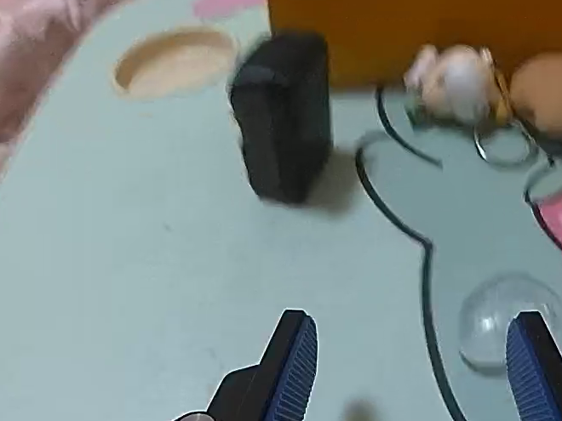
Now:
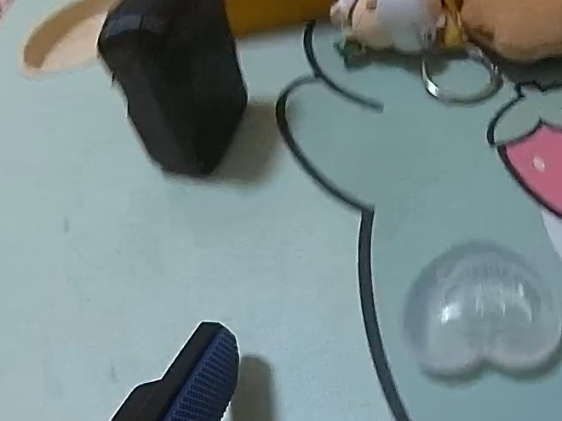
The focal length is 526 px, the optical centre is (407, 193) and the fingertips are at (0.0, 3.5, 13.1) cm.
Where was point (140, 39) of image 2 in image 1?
[270, 89]
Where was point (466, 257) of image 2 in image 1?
[505, 282]
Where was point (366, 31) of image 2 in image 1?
[434, 103]
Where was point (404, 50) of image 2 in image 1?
[462, 120]
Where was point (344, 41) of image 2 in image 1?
[414, 107]
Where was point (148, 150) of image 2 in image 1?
[250, 177]
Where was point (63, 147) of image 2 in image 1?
[160, 164]
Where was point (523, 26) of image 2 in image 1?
[559, 110]
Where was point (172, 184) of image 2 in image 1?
[266, 207]
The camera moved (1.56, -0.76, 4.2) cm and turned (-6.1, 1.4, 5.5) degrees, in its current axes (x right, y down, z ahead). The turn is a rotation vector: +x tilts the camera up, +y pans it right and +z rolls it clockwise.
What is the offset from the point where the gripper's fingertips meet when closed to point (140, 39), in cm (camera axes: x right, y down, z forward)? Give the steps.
Match in image 1: (270, 89)
Lens distortion: too large to triangulate
Depth ≈ 11.9 cm
Right of the camera ≈ -6.9 cm
Down from the camera ≈ -4.0 cm
Offset = (right, down, depth) - fingertips = (-6.9, -4.0, 11.9) - (0.0, 3.5, 13.1) = (-6.9, -7.5, -1.2) cm
Between the fingers? no
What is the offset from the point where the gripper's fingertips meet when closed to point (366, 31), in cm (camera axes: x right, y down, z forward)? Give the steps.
Match in image 1: (434, 103)
Lens distortion: small
With the camera's turn undone = (434, 103) rotated by (6.1, -1.4, -5.5) degrees = (410, 43)
Parallax in x = 410 - 366 = 44 px
Pixels from centre = 410 - 407 = 3 px
Depth = (focal length * move right - pixels from centre * move ahead) / parallax = (526 * 1.56 - 3 * 4.2) / 44 = (820.56 - 12.6) / 44 = 807.96 / 44 = 18.4 cm
Right of the camera ≈ -1.5 cm
Down from the camera ≈ -5.9 cm
Offset = (right, down, depth) - fingertips = (-1.5, -5.9, 18.4) - (0.0, 3.5, 13.1) = (-1.5, -9.4, 5.3) cm
Between the fingers? no
